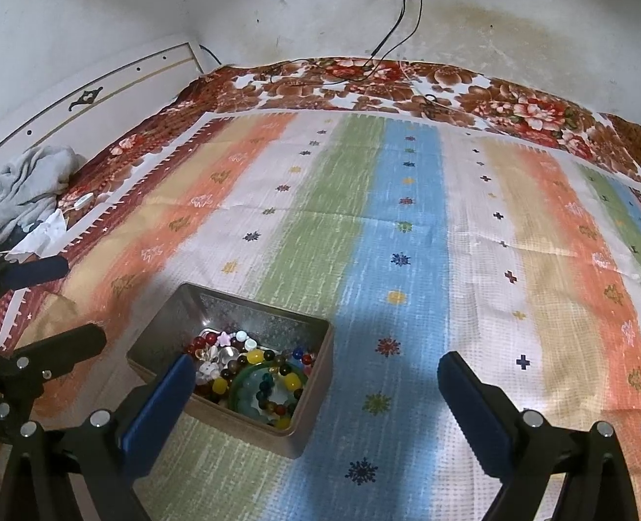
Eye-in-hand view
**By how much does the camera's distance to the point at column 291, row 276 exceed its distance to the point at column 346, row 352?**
0.071 meters

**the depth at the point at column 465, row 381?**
0.088 meters

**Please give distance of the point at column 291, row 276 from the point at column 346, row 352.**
0.112 meters

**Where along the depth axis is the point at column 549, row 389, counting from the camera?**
0.206 meters

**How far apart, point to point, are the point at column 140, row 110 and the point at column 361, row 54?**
0.847 meters

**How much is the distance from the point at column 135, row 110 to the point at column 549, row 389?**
1.294 meters

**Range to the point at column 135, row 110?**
0.848 meters

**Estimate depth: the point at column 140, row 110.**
0.866 meters

